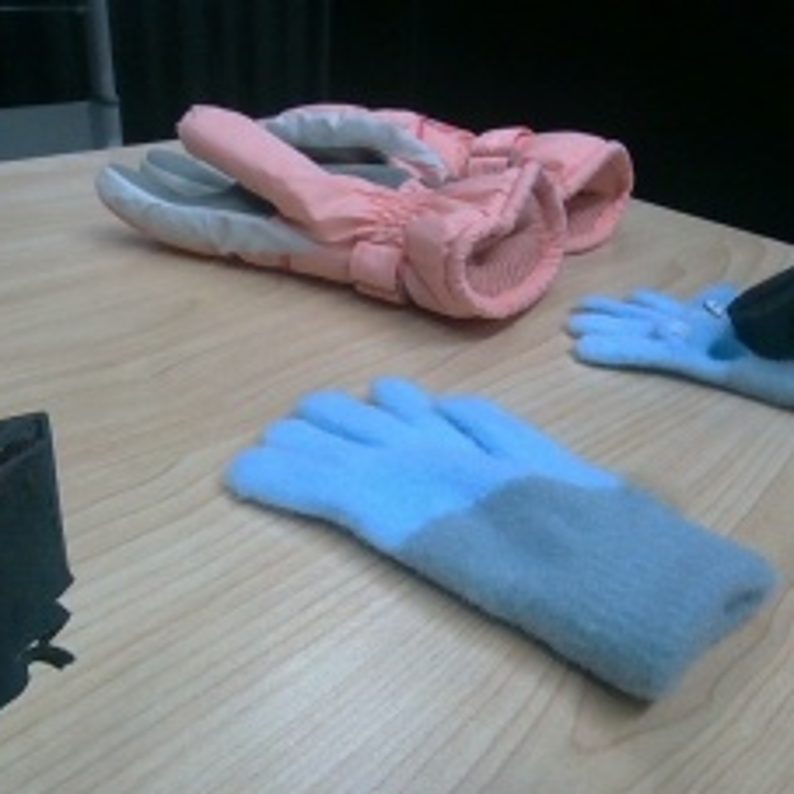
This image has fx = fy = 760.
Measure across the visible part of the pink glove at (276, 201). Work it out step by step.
Actual size ≈ 21.5 cm
Opposite edges: (104, 172), (562, 251)
Apparent size = √((562 - 104)² + (251 - 172)²) = 465 px
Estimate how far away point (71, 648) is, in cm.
16.1
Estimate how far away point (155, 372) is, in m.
0.264
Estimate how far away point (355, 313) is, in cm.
31.5
